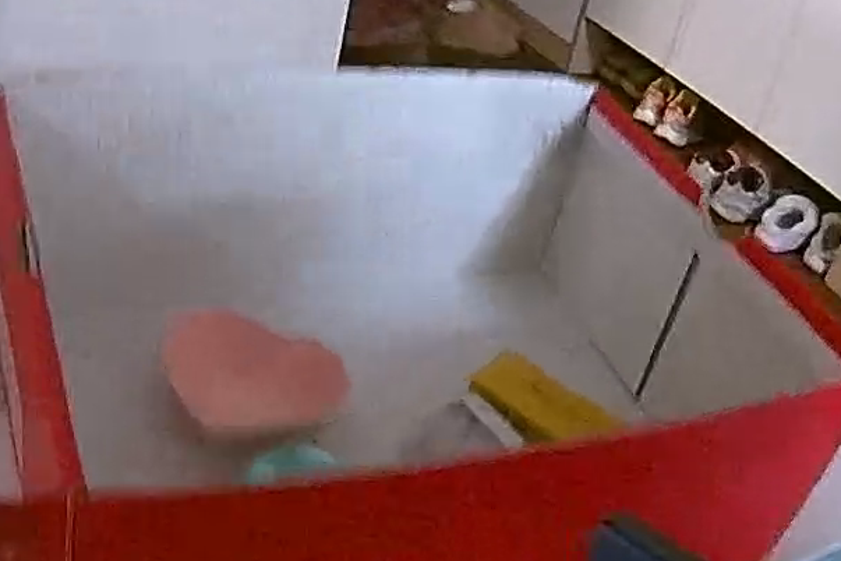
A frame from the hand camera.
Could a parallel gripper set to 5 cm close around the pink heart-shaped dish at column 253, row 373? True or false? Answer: False.
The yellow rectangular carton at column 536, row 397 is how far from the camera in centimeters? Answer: 39.7 cm.
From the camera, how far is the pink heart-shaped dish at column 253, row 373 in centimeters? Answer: 40.1 cm.
